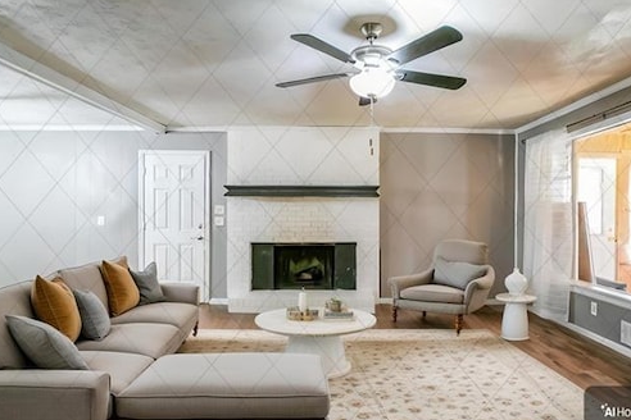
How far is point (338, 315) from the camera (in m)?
3.504
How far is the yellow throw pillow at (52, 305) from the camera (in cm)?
253.3
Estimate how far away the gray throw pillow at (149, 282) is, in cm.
386.1
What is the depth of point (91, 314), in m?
2.787
